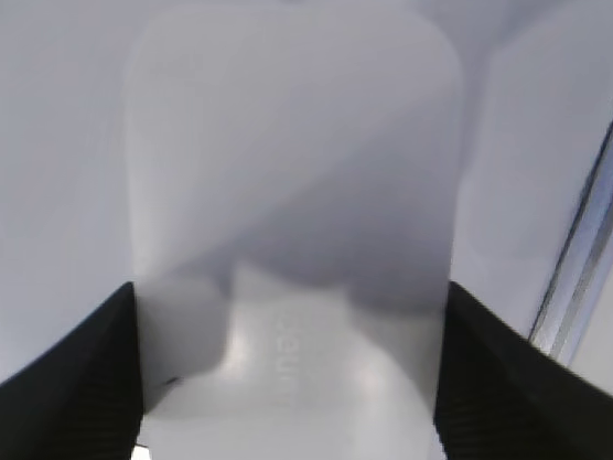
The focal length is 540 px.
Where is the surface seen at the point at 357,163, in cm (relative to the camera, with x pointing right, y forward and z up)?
(0.9, 9.7, 1.2)

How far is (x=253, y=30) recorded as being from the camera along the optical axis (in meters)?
0.091

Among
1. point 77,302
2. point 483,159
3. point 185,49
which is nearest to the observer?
point 185,49

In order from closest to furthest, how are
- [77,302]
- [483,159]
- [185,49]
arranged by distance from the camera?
1. [185,49]
2. [483,159]
3. [77,302]

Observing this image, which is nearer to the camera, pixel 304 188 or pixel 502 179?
pixel 304 188

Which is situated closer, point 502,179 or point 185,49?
point 185,49

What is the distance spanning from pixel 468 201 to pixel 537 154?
3.0cm

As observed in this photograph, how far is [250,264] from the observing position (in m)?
0.102

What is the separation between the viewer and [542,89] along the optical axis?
0.187 metres

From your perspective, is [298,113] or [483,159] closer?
[298,113]

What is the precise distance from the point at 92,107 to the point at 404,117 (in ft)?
0.534

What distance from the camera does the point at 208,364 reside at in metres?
0.109

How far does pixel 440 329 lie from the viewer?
0.108 m

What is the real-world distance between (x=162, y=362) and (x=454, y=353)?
5.6 centimetres

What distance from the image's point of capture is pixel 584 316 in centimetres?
24.3

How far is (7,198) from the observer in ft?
0.756

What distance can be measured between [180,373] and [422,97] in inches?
2.79

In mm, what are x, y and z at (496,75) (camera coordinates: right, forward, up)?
(65, 186, 53)

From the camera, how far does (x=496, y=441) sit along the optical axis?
0.281 feet

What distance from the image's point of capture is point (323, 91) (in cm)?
9.3

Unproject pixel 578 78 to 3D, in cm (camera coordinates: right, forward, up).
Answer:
(9.3, 18.6, 5.2)

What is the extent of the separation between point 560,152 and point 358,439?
0.435ft
